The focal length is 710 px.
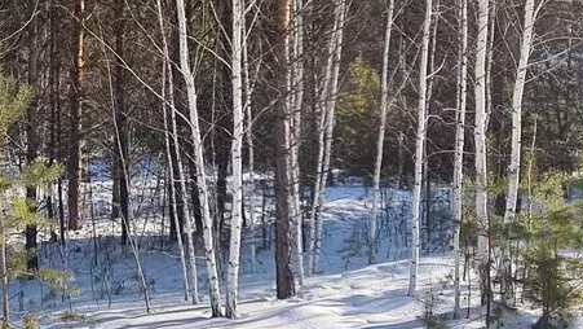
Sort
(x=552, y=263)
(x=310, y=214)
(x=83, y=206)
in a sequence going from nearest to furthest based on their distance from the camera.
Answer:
1. (x=552, y=263)
2. (x=310, y=214)
3. (x=83, y=206)

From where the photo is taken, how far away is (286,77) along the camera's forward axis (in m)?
8.52

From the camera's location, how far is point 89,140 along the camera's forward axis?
1389 cm

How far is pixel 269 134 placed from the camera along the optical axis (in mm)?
12752

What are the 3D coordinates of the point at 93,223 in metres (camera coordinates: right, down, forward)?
(-4.13, 1.23, 14.46)

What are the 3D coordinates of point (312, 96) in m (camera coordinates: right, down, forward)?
(0.30, -1.11, 11.69)

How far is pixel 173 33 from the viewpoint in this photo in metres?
11.6

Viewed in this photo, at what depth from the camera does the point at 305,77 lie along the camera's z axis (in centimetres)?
1165

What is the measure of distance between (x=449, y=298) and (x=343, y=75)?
260 inches

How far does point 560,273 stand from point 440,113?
348 inches

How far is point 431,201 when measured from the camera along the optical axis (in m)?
16.6

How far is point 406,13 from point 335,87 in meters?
4.84

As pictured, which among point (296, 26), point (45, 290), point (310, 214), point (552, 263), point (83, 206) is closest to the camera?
point (552, 263)

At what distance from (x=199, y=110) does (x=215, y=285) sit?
609cm

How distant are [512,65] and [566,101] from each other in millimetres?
3902

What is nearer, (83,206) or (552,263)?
(552,263)

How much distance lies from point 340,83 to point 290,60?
5.01 m

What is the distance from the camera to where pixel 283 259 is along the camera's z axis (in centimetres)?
900

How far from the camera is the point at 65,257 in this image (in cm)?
1275

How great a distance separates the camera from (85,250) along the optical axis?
13430mm

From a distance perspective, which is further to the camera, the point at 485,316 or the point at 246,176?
the point at 246,176

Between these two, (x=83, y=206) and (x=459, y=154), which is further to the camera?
(x=83, y=206)

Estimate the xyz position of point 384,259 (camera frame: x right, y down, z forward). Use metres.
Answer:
(1.61, 1.69, 13.31)
